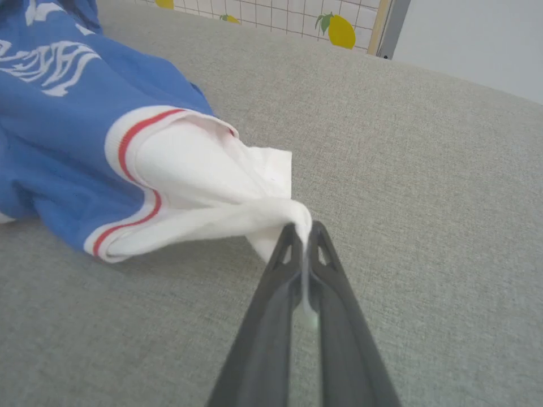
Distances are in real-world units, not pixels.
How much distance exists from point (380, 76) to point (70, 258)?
310mm

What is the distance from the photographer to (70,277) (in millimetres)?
145

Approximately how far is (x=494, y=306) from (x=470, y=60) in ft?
3.251

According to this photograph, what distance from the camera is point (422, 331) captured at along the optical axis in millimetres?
130

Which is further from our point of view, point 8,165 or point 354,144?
point 354,144

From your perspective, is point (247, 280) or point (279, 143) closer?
point (247, 280)

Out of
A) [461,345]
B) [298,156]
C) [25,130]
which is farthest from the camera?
[298,156]

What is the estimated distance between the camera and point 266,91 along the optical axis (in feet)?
0.825

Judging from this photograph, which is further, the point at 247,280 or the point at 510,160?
the point at 510,160

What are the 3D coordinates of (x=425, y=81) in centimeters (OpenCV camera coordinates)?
(16.9, -13.5, 29.2)

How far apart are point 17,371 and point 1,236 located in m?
0.075

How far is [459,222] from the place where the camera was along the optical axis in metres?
0.169

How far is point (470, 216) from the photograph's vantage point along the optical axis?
0.172 meters

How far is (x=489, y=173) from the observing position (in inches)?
7.77

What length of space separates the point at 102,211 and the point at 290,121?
144 mm

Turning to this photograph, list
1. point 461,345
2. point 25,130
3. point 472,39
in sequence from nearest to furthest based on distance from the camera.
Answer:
point 461,345
point 25,130
point 472,39

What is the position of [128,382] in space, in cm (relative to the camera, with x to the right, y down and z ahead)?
(-6.0, 7.5, 12.0)

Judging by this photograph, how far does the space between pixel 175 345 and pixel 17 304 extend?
0.080m

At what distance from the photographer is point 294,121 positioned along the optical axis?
22.3cm

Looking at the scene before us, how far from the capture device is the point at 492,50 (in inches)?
30.46

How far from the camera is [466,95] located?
27.8 cm

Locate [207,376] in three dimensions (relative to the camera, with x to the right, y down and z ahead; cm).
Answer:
(-2.7, 7.4, 12.1)

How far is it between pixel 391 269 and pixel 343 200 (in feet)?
0.166
